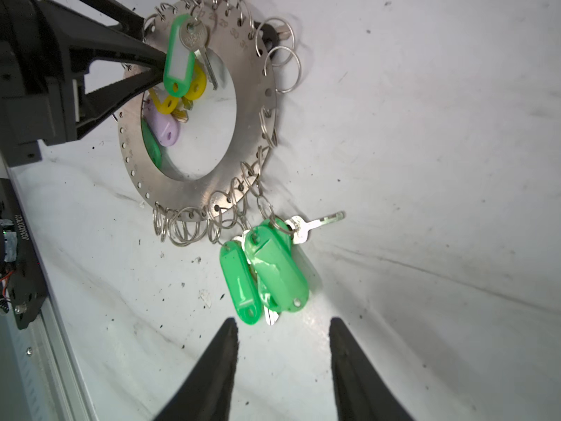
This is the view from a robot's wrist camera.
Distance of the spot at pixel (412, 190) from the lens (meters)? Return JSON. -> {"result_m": 0.108}
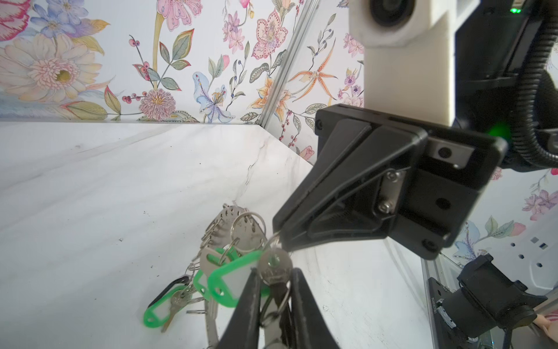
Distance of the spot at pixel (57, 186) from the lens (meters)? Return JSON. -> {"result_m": 0.264}
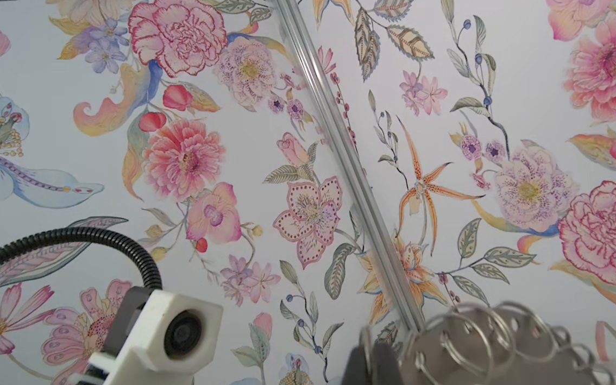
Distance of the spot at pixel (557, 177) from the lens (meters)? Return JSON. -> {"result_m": 0.434}
